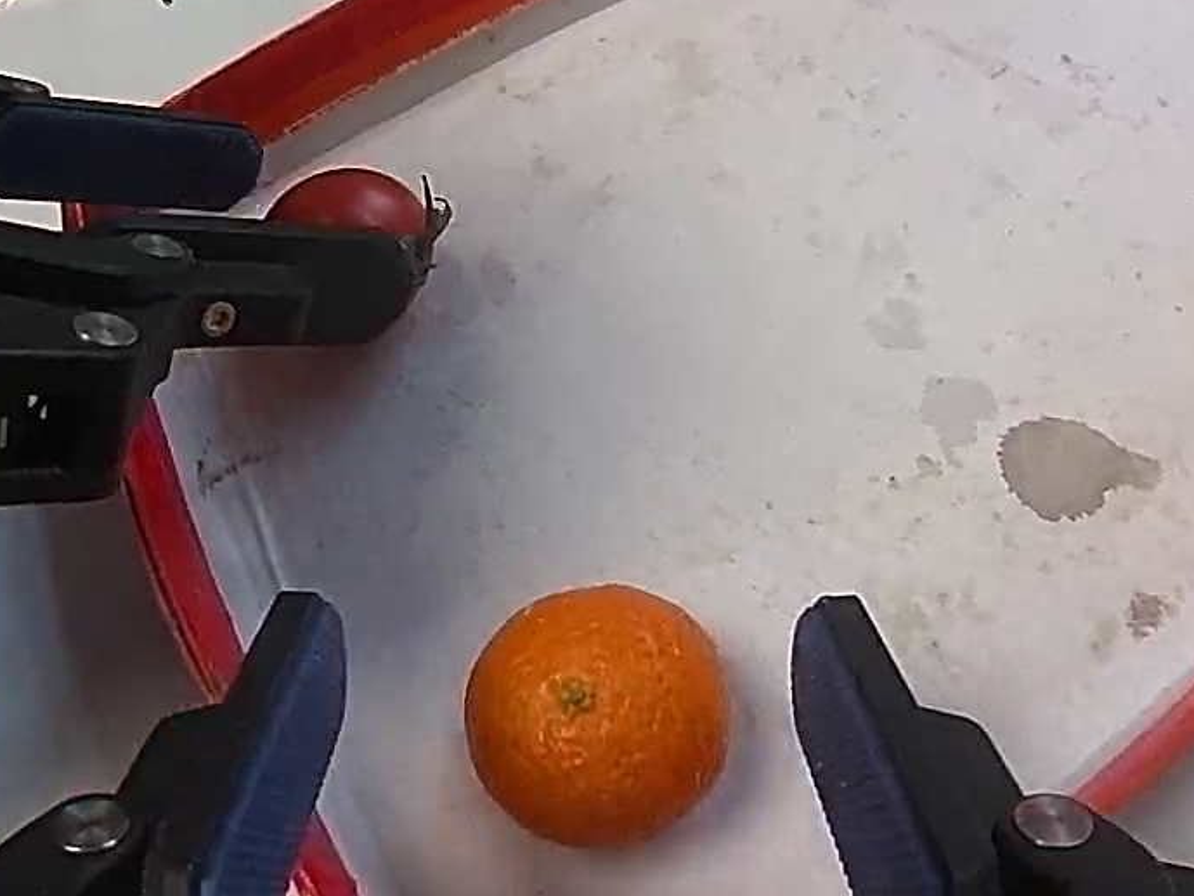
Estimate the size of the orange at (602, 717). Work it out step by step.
True size ≈ 3.5 cm
Endpoints: (463, 717), (730, 717)
Size in the image = 730 - 463 = 267 px
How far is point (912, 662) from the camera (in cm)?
15.2
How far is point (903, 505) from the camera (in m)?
0.17
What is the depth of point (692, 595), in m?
0.17
